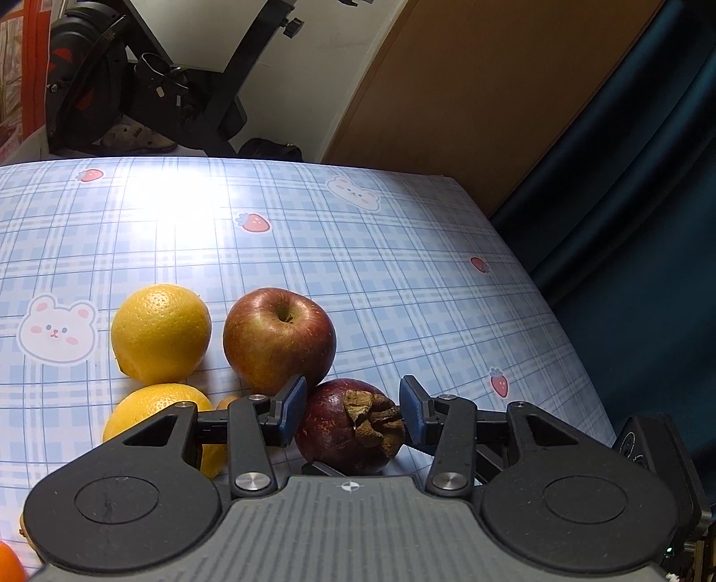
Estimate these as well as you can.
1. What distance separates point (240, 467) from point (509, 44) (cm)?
Roughly 53.6 centimetres in a straight line.
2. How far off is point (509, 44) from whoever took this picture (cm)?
32.4 centimetres, roughly.
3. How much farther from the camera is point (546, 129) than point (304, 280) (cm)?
I'd say 15.3 centimetres.
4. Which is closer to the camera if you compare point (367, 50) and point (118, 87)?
The closer one is point (118, 87).
